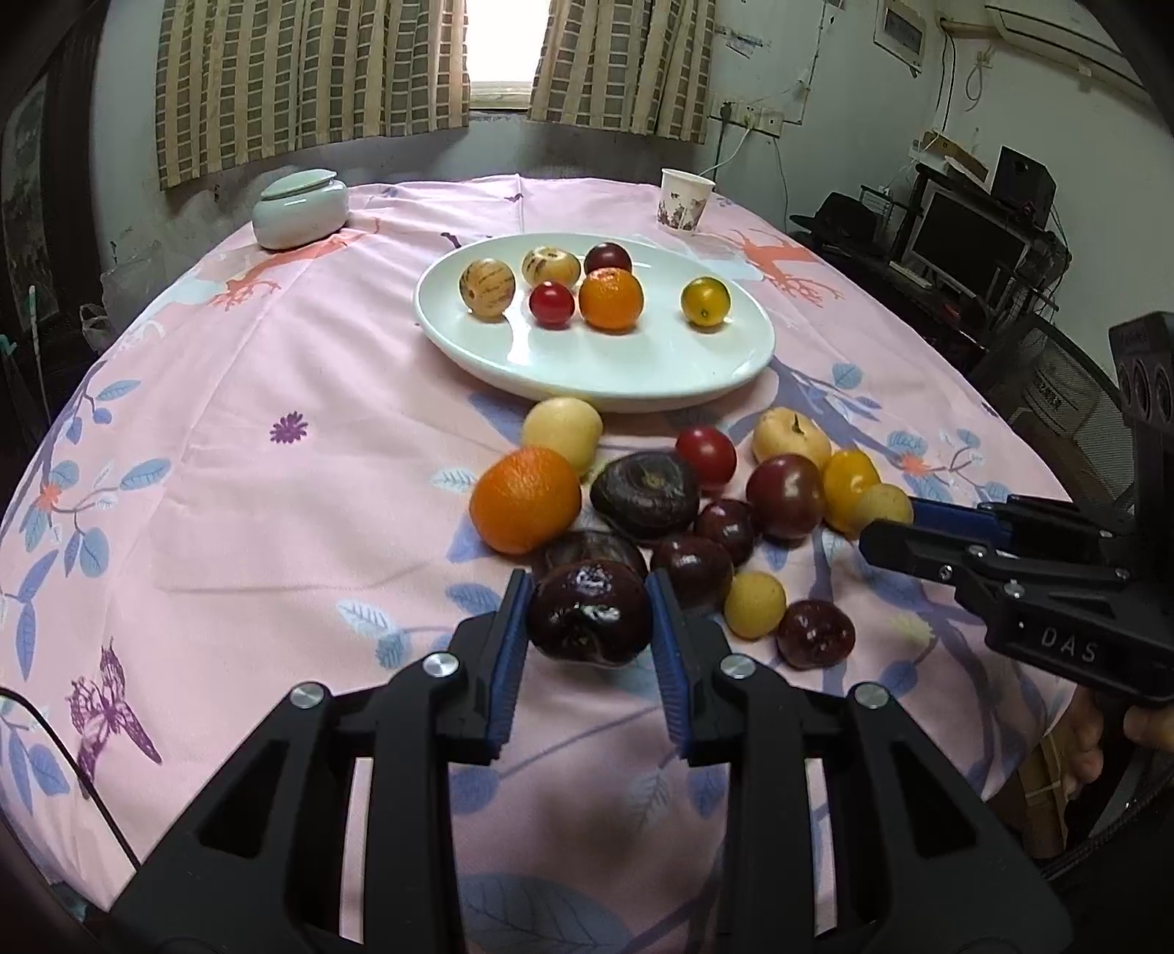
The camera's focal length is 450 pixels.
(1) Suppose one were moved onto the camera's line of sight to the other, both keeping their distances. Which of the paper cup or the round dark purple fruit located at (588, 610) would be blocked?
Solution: The paper cup.
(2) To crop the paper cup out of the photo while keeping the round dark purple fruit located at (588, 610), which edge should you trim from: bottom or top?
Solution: Top.
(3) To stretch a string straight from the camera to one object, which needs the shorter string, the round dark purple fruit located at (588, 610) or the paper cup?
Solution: The round dark purple fruit.
